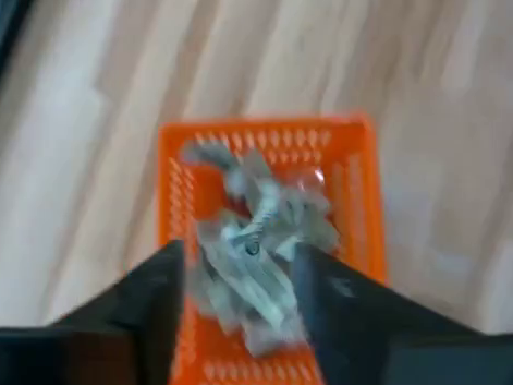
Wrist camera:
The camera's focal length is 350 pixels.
sideways offset of the bin located at x=172, y=187 from fingertips (inches; use signs: + is right) = -1.3
jaw tip to the crumpled pale green-and-white scrap located at x=242, y=295 distance (inches) = 3.8
